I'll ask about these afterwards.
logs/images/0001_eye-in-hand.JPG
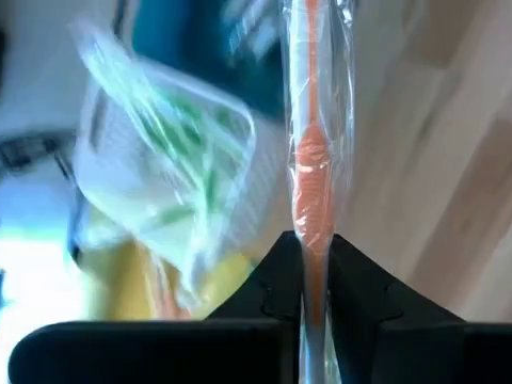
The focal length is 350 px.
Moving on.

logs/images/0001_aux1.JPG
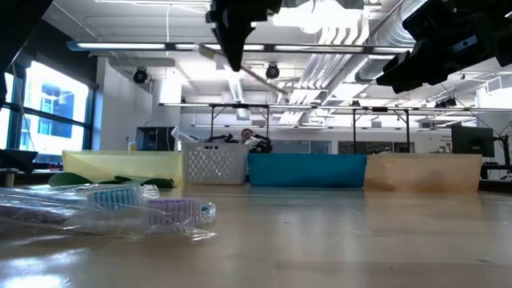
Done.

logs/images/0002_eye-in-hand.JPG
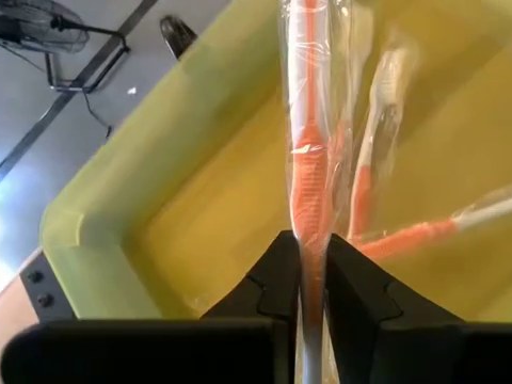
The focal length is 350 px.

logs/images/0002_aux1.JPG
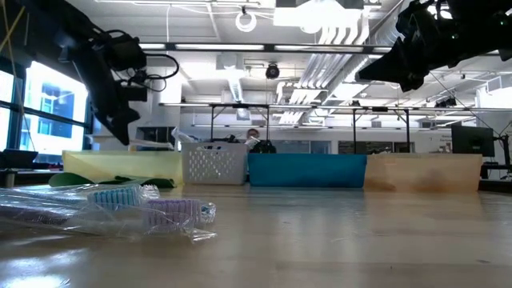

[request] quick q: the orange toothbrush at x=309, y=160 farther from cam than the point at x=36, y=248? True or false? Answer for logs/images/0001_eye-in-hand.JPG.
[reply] False
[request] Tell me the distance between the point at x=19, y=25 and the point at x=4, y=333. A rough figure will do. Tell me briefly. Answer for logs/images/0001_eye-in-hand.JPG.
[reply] The distance is about 7ft.
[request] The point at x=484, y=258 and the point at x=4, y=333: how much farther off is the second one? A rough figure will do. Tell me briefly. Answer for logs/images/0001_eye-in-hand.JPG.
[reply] by 8ft
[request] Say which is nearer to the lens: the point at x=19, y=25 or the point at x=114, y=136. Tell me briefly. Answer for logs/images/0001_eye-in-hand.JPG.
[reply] Should be the point at x=114, y=136.
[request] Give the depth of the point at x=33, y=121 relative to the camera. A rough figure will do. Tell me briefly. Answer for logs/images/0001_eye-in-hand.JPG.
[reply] That's 7ft.
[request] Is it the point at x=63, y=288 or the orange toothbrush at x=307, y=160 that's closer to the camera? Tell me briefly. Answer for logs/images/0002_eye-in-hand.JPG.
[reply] The orange toothbrush at x=307, y=160.
